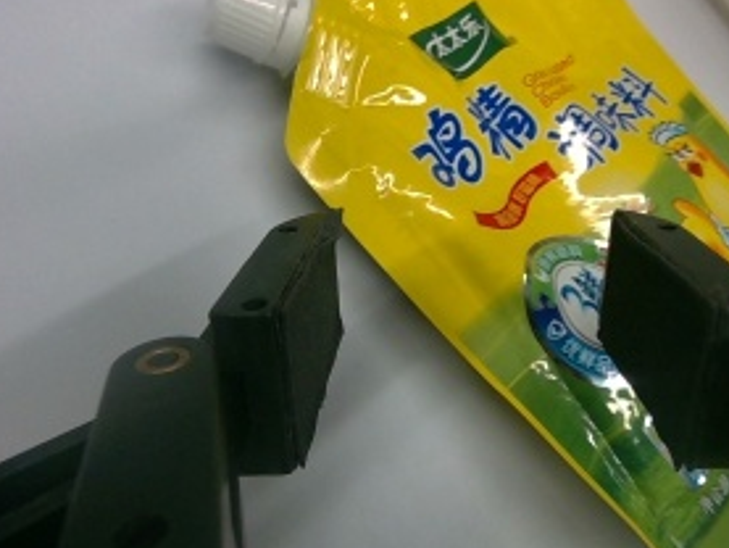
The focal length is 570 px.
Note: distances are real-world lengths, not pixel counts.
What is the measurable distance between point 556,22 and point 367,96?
0.085 metres

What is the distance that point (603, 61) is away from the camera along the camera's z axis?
18.6 cm

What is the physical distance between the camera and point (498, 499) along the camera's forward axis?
13.2cm

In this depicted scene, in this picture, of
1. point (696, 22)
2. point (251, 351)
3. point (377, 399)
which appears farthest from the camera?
point (696, 22)

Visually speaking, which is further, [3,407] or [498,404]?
[498,404]

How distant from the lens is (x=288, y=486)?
120mm

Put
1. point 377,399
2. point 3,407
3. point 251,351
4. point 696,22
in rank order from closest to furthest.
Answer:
point 251,351
point 3,407
point 377,399
point 696,22

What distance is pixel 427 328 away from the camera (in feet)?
0.467

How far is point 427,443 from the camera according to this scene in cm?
13.2

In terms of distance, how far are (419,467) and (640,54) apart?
0.163 metres

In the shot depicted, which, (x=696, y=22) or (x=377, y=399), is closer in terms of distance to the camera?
(x=377, y=399)

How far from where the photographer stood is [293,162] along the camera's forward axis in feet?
0.437

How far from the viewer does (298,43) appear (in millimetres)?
139

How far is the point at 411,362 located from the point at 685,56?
18.1 centimetres

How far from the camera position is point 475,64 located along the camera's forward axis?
16.8 centimetres

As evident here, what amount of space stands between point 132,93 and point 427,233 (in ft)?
0.249

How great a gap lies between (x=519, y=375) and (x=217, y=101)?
0.099 meters

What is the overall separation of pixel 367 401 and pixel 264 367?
5.9cm

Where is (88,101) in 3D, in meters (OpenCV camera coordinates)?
(-0.061, -0.039, 0.137)

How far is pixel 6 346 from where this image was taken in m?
0.115

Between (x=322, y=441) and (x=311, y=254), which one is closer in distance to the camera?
(x=311, y=254)

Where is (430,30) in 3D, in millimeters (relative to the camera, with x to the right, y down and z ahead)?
(20, -71, 168)

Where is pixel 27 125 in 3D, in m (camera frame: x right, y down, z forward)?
(-0.071, -0.031, 0.131)
